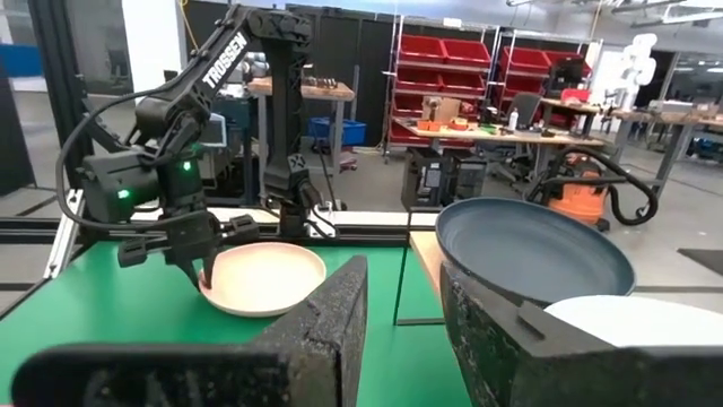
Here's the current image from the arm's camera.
how far from the dark plate at (531, 254) are the gripper tips right now ~33.6 centimeters.
